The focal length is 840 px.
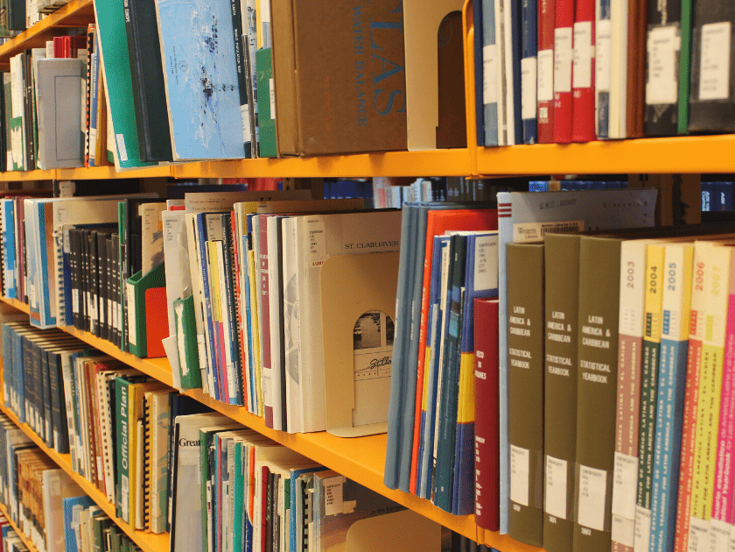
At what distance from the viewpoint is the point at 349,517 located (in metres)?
1.24

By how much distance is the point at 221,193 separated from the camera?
1468 mm

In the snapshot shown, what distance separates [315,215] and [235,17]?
34cm

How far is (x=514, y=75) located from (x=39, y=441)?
2.09 m

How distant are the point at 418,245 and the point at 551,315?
21cm

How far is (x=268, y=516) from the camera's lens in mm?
1312

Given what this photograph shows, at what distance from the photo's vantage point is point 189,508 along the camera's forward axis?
157cm

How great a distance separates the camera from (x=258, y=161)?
124 centimetres

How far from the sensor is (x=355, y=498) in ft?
4.06

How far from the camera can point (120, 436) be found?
185cm

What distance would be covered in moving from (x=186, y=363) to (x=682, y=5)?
1054 mm

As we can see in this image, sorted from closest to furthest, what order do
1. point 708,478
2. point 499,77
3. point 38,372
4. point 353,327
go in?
point 708,478
point 499,77
point 353,327
point 38,372

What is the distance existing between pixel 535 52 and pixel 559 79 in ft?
0.13

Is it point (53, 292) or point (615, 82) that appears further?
point (53, 292)

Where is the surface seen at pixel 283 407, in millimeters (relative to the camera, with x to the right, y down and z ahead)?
(-123, 194, 1240)

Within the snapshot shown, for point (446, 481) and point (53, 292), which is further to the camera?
point (53, 292)

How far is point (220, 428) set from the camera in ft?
4.90

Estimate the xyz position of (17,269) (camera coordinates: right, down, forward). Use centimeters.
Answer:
(-103, -2, 246)

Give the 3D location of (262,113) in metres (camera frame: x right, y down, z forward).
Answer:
(-0.14, -0.22, 1.16)

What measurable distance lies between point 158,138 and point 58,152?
2.67 ft

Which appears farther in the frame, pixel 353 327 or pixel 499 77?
pixel 353 327

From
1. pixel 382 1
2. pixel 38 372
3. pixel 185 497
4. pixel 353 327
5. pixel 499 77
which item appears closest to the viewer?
pixel 499 77

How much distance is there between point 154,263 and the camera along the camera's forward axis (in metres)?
1.72
